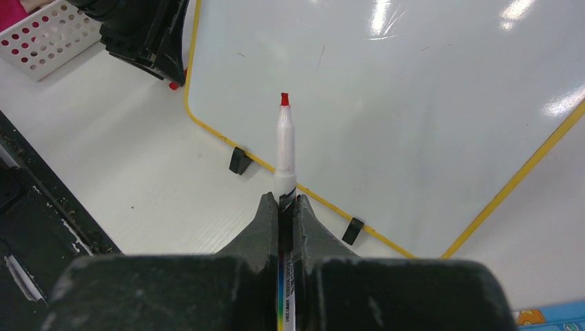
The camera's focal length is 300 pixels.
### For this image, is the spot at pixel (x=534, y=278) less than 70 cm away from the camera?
yep

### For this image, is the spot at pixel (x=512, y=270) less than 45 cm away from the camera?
yep

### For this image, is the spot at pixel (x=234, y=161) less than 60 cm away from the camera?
yep

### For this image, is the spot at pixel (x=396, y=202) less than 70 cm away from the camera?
yep

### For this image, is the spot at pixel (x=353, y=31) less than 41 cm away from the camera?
yep

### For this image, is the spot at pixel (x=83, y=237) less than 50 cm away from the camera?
yep

